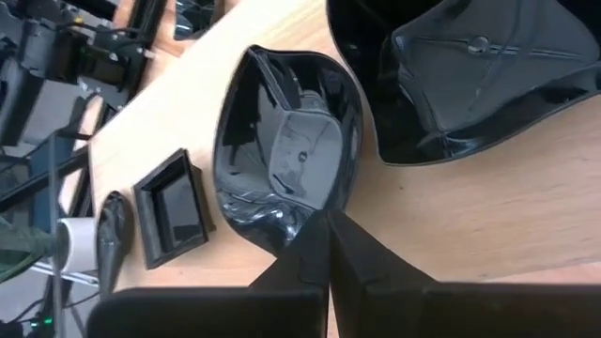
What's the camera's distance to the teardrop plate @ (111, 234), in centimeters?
approx. 24.6 cm
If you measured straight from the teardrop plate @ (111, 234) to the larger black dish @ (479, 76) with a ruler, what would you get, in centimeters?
approx. 27.2 cm
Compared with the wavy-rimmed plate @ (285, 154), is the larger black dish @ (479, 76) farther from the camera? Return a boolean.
false
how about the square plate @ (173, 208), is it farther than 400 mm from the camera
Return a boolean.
false
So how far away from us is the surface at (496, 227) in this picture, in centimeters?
approx. 11.4 cm
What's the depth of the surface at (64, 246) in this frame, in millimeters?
approx. 506 mm
